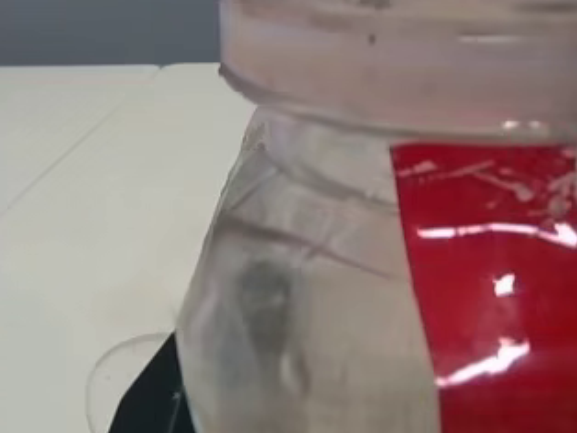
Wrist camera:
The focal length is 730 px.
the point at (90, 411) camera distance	0.259m
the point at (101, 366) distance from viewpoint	0.280m
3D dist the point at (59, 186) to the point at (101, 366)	0.174m
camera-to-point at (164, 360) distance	0.075m
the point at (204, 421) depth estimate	0.064m
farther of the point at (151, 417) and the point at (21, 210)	the point at (21, 210)
